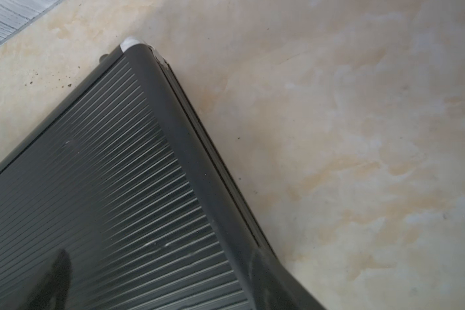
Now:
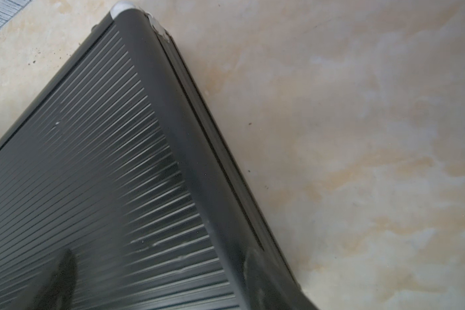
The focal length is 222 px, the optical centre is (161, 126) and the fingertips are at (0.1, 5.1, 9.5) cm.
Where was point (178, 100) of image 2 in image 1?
[183, 121]
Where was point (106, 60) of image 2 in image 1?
[117, 87]
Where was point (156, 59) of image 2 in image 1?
[162, 87]
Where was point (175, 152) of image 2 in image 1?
[183, 165]
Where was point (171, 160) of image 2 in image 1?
[179, 172]
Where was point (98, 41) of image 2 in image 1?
[108, 70]
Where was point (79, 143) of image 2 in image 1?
[92, 158]
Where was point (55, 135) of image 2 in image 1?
[65, 154]
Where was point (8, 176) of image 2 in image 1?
[15, 193]
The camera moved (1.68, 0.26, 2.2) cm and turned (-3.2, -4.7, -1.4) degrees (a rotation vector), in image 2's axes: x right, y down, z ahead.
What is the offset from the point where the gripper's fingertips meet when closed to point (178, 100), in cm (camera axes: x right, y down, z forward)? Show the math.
In image 1: (183, 121)
Lens distortion: small
With the camera's turn undone = (183, 121) rotated by (3.2, 4.7, 1.4) degrees = (202, 109)
Parallax in x = 202 - 178 = 24 px
Pixels from centre = 202 - 161 = 41 px
Depth = (focal length * move right - pixels from centre * move ahead) / parallax = (222 * 1.68 - 41 * 2.2) / 24 = (372.96 - 90.2) / 24 = 282.76 / 24 = 11.8 cm
Right of the camera = (x - centre x) * depth / focal length = (178 - 161) * 11.8 / 222 = 0.9 cm
Down from the camera = (y - centre y) * depth / focal length = (100 - 126) * 11.8 / 222 = -1.4 cm
Offset = (right, down, depth) - fingertips = (0.9, -1.4, 11.8) - (0.1, 5.1, 9.5) = (0.8, -6.5, 2.3) cm
Between the fingers? no
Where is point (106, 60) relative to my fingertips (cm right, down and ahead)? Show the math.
In image 1: (117, 87)
Lens distortion: small
With the camera's turn undone = (117, 87) rotated by (3.2, 4.7, 1.4) degrees = (136, 74)
Parallax in x = 136 - 106 = 30 px
Pixels from centre = 136 - 161 = -25 px
Depth = (focal length * move right - pixels from centre * move ahead) / parallax = (222 * 1.68 - (-25) * 2.2) / 30 = (372.96 - (-55)) / 30 = 427.96 / 30 = 14.3 cm
Right of the camera ≈ -3.5 cm
Down from the camera ≈ -4.0 cm
Offset = (right, down, depth) - fingertips = (-3.5, -4.0, 14.3) - (0.1, 5.1, 9.5) = (-3.6, -9.1, 4.8) cm
Between the fingers? no
